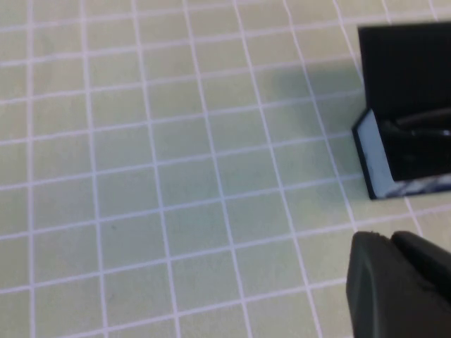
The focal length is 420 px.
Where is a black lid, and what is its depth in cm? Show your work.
Pixel: (406, 58)
Opposite edges: (404, 25), (409, 113)
Apparent size = sqrt((409 - 404)^2 + (113 - 25)^2) = 88 px
True size: about 7.2 cm
Depth = focal length * true size / apparent size = 420 * 7.2 / 88 = 34.4 cm
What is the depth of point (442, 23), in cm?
33.9
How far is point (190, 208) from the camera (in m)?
0.334
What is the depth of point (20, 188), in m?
0.338
